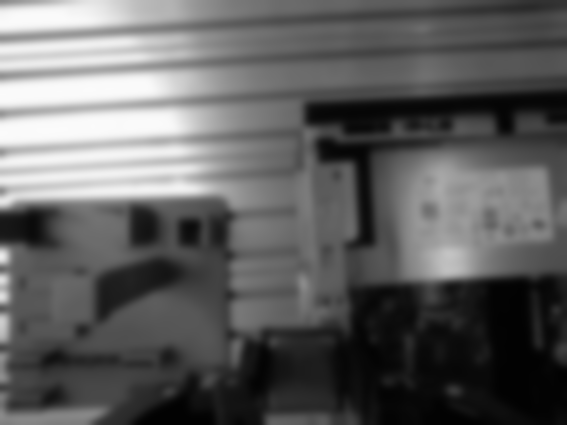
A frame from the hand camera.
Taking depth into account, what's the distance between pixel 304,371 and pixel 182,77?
Around 0.320 m, point to point.
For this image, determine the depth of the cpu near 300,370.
It's 0.148 m away.
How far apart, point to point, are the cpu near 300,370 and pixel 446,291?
I get 0.241 m.
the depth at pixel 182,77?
Somewhere near 0.361 m.
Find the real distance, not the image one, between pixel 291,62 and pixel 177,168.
Roughly 0.161 m.
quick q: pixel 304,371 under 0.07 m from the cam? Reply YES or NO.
NO
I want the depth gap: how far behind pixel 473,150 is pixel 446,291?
Pixel 446,291 is farther by 0.137 m.
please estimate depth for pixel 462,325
Pixel 462,325 sits about 0.335 m away.
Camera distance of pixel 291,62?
Its depth is about 0.362 m.
